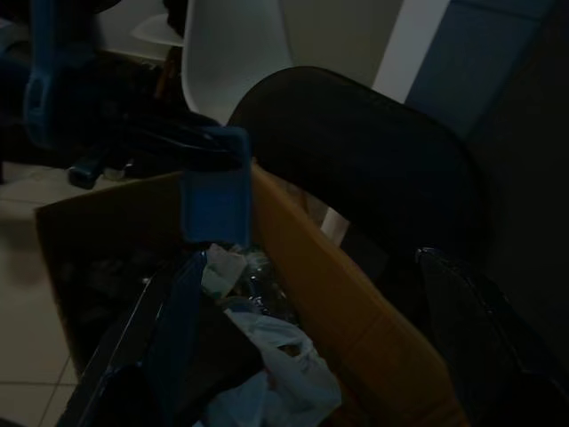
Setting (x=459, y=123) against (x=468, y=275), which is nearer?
(x=468, y=275)

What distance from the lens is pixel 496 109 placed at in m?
0.521

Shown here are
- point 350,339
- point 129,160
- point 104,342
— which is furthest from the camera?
point 350,339

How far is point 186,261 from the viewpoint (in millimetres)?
96

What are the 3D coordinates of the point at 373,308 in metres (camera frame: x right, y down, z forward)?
(0.107, 0.119, 0.424)

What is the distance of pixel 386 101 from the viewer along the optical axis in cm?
49.9

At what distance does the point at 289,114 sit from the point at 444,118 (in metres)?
0.234

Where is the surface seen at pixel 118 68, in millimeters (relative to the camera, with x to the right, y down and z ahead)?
(-90, -76, 198)

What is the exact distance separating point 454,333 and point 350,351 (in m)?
0.415

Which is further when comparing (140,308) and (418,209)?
(418,209)

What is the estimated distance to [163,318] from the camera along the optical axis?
77mm

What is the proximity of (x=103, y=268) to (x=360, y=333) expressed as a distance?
0.318 metres

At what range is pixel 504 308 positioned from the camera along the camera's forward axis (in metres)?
0.076

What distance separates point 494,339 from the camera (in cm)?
7.2

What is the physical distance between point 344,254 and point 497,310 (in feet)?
1.272

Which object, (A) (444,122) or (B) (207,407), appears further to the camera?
(A) (444,122)

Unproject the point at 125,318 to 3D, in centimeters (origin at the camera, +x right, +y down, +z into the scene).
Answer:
(-3.2, 2.3, 7.4)

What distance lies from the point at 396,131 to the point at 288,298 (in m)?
0.288

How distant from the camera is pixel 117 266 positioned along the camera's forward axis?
42.3 cm

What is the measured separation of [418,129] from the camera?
477mm

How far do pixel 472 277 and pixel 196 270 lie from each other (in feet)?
0.237

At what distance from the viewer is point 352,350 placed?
46.5 cm

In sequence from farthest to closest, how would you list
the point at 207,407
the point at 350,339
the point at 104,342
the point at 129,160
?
the point at 350,339
the point at 207,407
the point at 129,160
the point at 104,342
